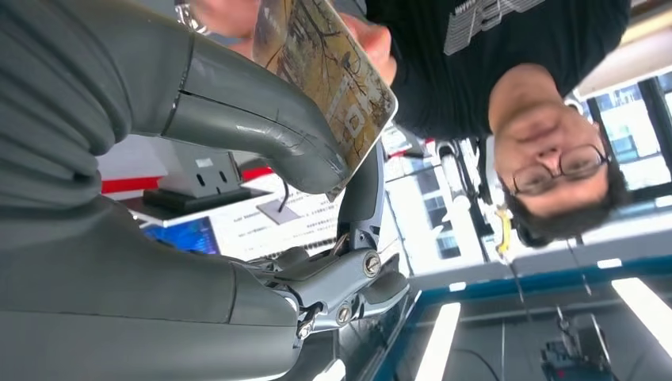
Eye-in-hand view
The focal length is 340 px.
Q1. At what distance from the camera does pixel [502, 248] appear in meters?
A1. around 1.68 m

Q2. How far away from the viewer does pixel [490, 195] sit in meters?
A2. around 1.70 m

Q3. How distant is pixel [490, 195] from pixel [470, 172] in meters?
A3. around 0.18 m

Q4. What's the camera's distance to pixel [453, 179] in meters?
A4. around 1.83 m

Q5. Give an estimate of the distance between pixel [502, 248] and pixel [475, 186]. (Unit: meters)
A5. around 0.35 m

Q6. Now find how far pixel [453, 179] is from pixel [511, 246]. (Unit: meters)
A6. around 0.44 m

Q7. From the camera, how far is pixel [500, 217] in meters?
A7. around 1.70 m

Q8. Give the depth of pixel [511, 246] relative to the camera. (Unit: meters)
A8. around 1.69 m

